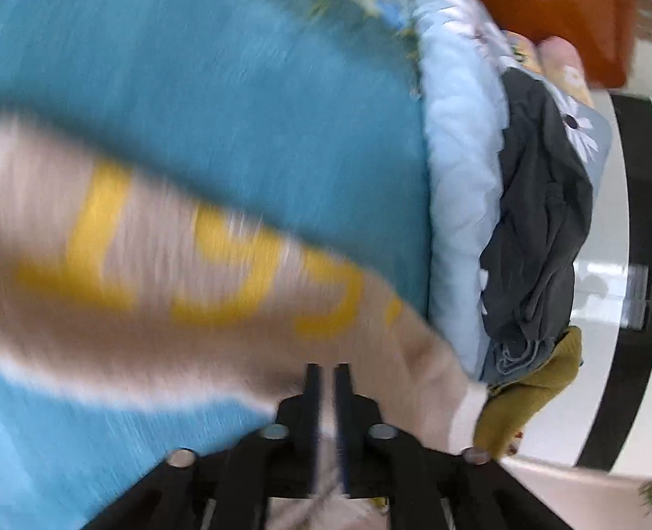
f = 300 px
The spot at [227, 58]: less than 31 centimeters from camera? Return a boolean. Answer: True
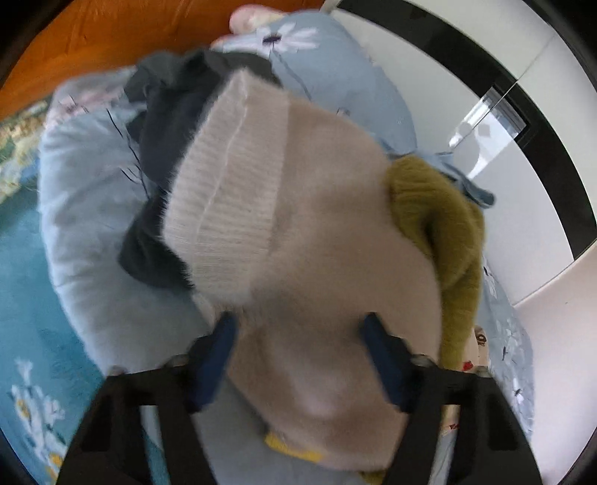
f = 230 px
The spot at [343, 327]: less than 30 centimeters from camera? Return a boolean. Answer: True
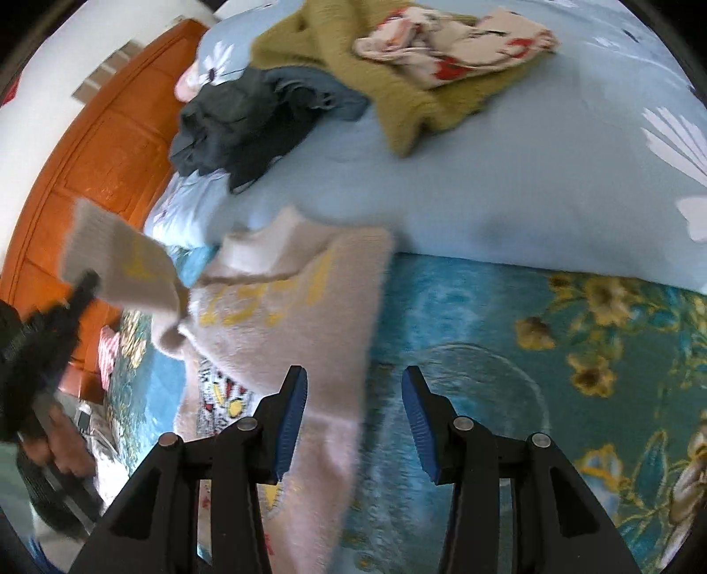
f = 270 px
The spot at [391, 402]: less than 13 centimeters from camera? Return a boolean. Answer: False
